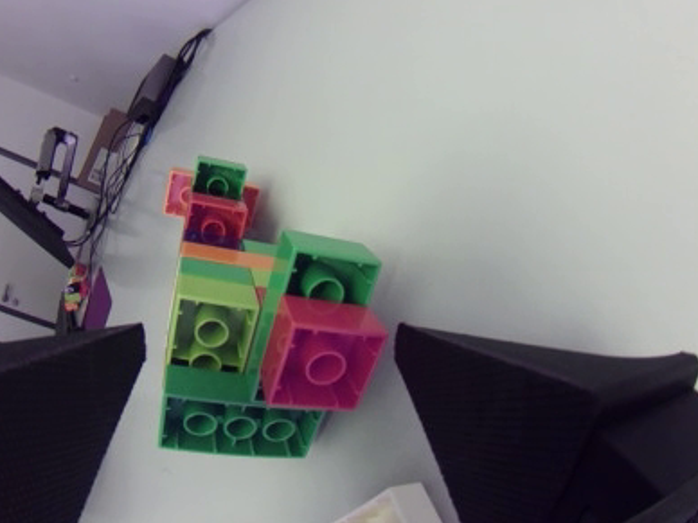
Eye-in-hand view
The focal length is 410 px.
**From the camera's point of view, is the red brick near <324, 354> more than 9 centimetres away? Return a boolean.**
true

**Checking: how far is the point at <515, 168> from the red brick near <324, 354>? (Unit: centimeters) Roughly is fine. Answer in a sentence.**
A string stretched from the point at <515, 168> to the red brick near <324, 354> would measure 10 centimetres.

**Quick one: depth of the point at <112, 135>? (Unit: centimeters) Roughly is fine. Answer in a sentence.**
The point at <112, 135> has a depth from the camera of 185 centimetres.

